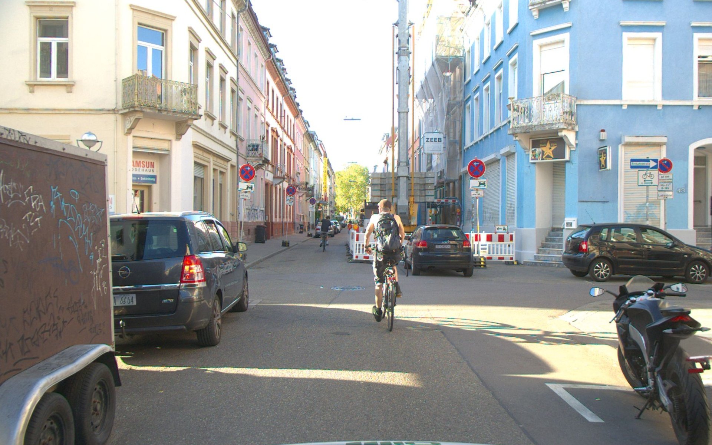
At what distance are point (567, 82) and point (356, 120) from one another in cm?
2807

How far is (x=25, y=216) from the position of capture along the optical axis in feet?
11.5

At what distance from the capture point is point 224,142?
27307 mm

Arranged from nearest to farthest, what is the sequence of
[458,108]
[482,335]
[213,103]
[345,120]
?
[482,335]
[213,103]
[458,108]
[345,120]

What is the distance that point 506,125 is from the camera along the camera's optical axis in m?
23.5

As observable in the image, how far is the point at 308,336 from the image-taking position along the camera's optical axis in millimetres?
7988

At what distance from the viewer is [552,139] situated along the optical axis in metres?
20.0

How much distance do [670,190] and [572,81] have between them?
4.72m

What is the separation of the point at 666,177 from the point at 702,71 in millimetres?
5506

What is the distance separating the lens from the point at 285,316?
9544 millimetres

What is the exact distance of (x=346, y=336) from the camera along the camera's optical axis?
791cm

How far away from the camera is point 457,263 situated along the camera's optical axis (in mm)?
16730

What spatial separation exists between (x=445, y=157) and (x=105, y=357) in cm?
2908

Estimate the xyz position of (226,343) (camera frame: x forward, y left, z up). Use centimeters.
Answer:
(715, 162, -142)

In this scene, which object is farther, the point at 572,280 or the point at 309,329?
the point at 572,280

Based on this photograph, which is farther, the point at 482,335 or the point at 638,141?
the point at 638,141

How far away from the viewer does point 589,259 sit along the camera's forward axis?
15351 mm

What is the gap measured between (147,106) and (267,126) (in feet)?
74.2

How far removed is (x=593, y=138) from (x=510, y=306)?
35.4 ft

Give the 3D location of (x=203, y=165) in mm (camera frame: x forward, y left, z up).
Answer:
(24286, 6423, 2063)

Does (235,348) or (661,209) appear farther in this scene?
(661,209)

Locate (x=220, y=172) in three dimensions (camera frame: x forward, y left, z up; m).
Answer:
(26.76, 6.32, 1.96)

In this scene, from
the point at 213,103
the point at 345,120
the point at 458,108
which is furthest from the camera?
the point at 345,120
